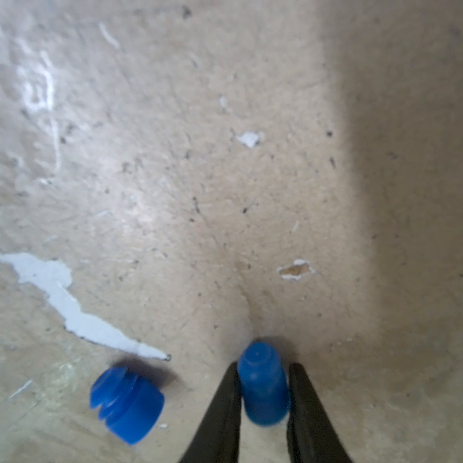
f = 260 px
the blue stopper measured width: 15 mm.
the blue stopper camera distance: 81 mm.
